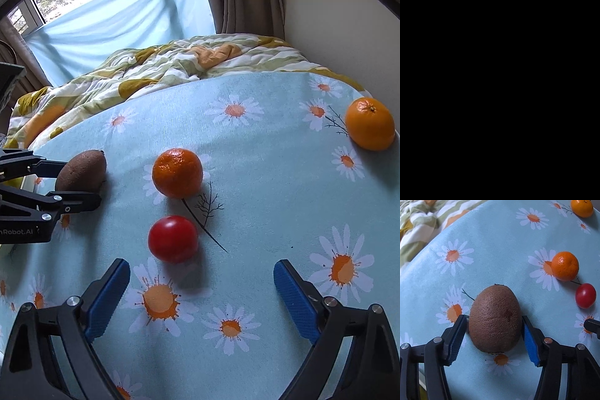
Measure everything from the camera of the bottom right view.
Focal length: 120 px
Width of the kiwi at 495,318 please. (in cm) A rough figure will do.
5 centimeters
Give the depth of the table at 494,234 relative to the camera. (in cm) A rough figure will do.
16 centimeters
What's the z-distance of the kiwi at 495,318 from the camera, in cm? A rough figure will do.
9 centimeters
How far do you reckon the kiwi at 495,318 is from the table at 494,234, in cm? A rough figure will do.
12 centimeters
